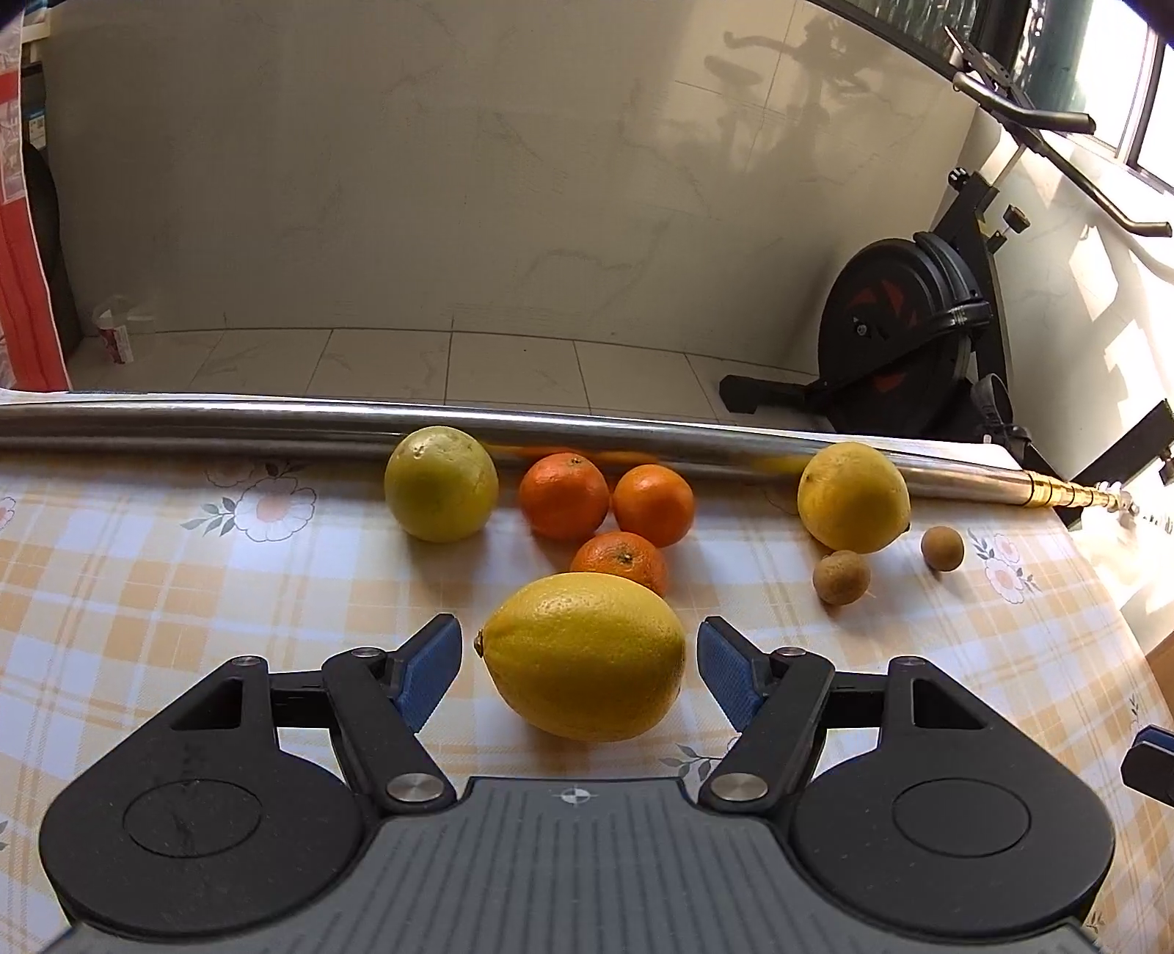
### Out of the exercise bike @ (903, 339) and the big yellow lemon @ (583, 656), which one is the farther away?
exercise bike

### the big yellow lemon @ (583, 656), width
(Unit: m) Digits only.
0.060

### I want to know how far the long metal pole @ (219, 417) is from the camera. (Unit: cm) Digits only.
21.1

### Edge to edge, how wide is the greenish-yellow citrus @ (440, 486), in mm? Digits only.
44

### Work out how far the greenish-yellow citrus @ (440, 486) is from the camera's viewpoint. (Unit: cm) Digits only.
20.0

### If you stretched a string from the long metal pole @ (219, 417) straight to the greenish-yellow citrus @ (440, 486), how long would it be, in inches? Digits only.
4.7

